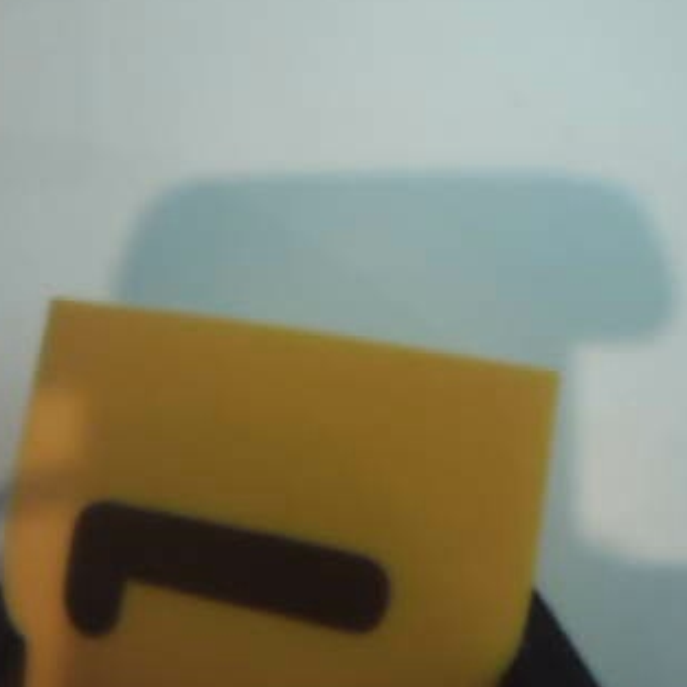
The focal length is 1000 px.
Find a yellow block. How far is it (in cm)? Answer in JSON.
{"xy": [271, 541], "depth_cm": 9.2}
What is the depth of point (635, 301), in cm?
15.1
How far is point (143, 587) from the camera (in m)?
0.09
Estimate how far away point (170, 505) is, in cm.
9.4
